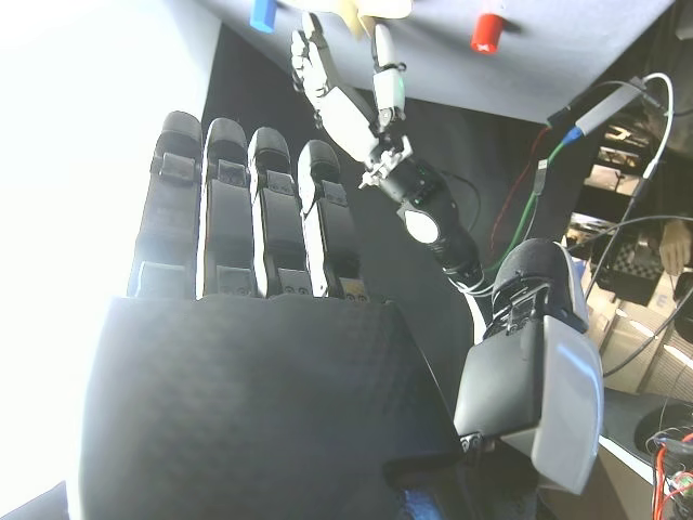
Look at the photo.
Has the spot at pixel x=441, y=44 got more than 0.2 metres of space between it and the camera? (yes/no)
Yes

